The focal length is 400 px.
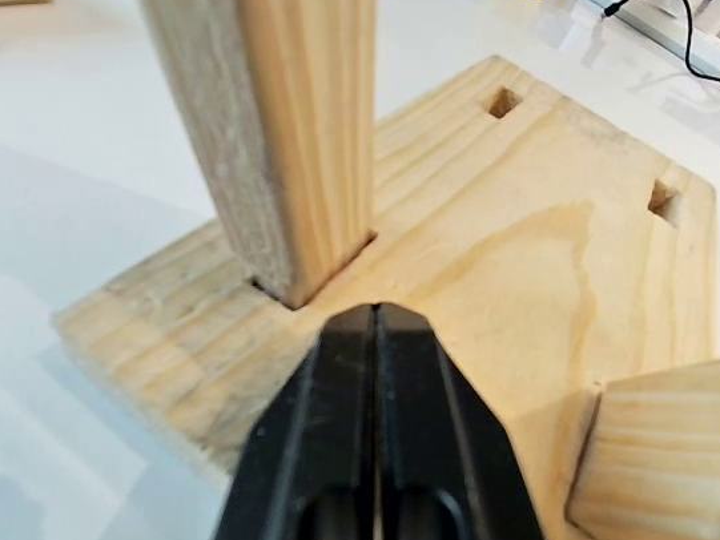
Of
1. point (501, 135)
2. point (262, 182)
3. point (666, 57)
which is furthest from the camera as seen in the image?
point (666, 57)

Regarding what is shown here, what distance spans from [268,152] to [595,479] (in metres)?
0.099

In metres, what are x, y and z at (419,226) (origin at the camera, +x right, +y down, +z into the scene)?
(0.019, -0.013, 0.129)

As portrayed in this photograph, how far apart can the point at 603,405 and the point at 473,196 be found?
0.077 meters

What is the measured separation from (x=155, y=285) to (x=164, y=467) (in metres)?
0.044

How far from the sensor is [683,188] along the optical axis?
0.592 ft

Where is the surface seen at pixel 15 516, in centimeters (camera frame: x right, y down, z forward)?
(-7.4, 5.3, 8.2)

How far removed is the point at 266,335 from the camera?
0.096m

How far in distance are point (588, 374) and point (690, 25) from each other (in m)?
0.629

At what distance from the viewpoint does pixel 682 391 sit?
0.087 metres

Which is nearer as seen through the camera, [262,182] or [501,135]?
[262,182]

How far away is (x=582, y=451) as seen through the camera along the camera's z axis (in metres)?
0.097

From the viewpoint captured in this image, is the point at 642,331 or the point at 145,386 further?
the point at 642,331

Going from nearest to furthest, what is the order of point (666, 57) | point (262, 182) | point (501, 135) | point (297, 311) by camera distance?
point (262, 182) → point (297, 311) → point (501, 135) → point (666, 57)

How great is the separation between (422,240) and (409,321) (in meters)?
0.045

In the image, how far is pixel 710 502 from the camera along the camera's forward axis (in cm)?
7.0

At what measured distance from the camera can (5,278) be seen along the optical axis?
11.4 centimetres

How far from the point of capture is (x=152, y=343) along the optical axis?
89 millimetres

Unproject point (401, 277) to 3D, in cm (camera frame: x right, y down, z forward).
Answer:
(1.2, 0.2, 11.5)

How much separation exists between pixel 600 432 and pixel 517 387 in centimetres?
2.2

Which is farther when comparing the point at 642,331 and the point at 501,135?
the point at 501,135

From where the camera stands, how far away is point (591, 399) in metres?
0.105

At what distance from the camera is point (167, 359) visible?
0.286ft
